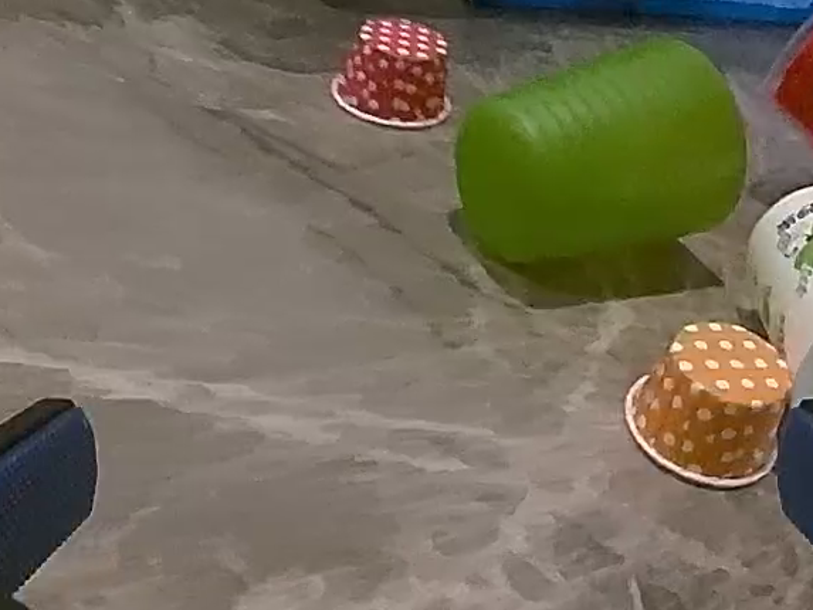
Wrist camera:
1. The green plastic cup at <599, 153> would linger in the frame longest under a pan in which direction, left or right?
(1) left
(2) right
(2)
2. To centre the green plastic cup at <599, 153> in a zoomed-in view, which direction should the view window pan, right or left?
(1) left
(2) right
(2)
